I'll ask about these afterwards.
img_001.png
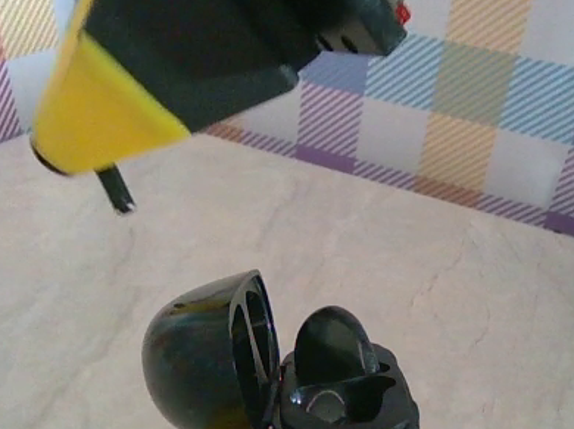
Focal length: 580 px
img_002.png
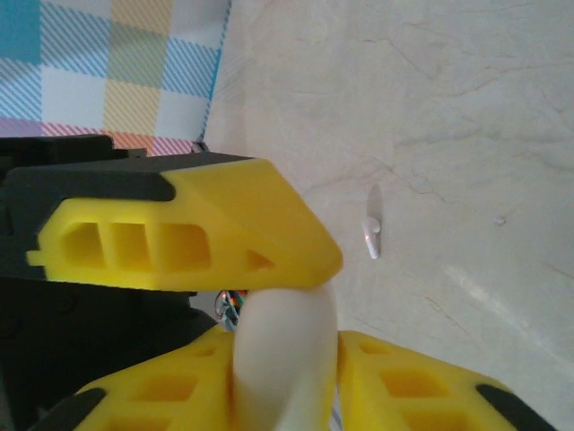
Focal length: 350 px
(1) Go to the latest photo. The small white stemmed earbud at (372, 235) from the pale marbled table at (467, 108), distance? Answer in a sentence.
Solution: In the real scene, the small white stemmed earbud at (372, 235) and the pale marbled table at (467, 108) are separated by 0.113 m, point to point.
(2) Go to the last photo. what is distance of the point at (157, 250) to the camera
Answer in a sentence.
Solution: The point at (157, 250) has a depth from the camera of 0.071 m.
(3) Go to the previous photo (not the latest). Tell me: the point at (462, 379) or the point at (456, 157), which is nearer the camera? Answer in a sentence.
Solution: Comparing how far the point at (462, 379) and the point at (456, 157) are from the camera, the nearer is the point at (462, 379).
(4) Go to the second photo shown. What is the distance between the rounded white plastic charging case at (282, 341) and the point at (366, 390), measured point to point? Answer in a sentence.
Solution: The direct distance between the rounded white plastic charging case at (282, 341) and the point at (366, 390) works out to 0.018 m.
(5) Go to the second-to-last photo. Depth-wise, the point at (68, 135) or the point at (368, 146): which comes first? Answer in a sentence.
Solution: Between the point at (68, 135) and the point at (368, 146), the lens is nearest to the point at (68, 135).
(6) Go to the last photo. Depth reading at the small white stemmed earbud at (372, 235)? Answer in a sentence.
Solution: The scene depth at the small white stemmed earbud at (372, 235) is 0.281 m.
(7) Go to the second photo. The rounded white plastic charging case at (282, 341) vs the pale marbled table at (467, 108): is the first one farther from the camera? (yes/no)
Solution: no
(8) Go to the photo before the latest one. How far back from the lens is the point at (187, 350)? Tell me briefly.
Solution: The point at (187, 350) is at a depth of 0.073 m.
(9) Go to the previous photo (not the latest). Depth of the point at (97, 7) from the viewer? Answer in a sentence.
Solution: The point at (97, 7) lies at roughly 0.143 m from the camera.
